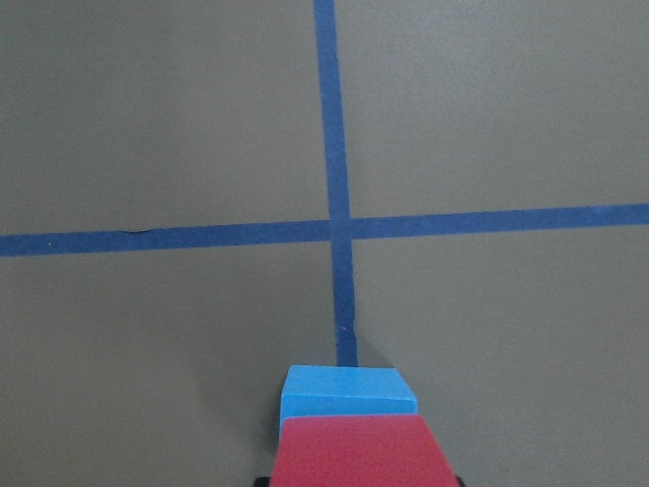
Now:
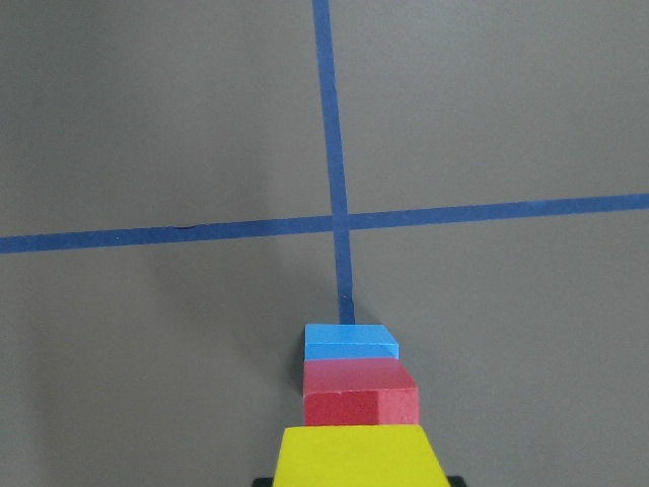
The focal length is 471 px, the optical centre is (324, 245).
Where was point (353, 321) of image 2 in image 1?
[355, 362]
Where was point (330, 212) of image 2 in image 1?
[326, 215]
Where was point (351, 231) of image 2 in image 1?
[354, 241]
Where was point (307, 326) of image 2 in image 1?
[292, 368]
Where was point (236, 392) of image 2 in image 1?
[196, 455]
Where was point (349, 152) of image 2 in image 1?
[353, 139]
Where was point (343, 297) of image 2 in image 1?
[342, 329]
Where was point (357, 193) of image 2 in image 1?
[363, 191]
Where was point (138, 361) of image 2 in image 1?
[67, 409]
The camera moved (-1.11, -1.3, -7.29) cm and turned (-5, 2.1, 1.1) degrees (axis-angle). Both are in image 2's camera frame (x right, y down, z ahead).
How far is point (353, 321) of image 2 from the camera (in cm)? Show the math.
In image 1: (355, 362)
Lens distortion: small
With the camera's turn undone = (355, 362) rotated by (5, -2.1, -1.1) degrees = (339, 319)
Disparity in x = 339 - 353 = -14 px
Pixels from centre = 339 - 324 = 15 px
Depth = (focal length * move right - pixels from centre * move ahead) / disparity = (471 * (-1.11) - 15 * (-7.29)) / (-14) = (-522.81 - (-109.35)) / (-14) = -413.46 / (-14) = 29.5 cm
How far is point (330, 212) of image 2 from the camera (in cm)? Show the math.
In image 1: (326, 215)
Lens distortion: small
With the camera's turn undone = (326, 215) rotated by (5, -2.1, -1.1) degrees = (308, 173)
Disparity in y = 173 - 212 = -39 px
Pixels from centre = 173 - 245 = -72 px
Depth = (focal length * move down - pixels from centre * move ahead) / disparity = (471 * (-1.3) - (-72) * (-7.29)) / (-39) = (-612.3 - 524.88) / (-39) = -1137.18 / (-39) = 29.2 cm
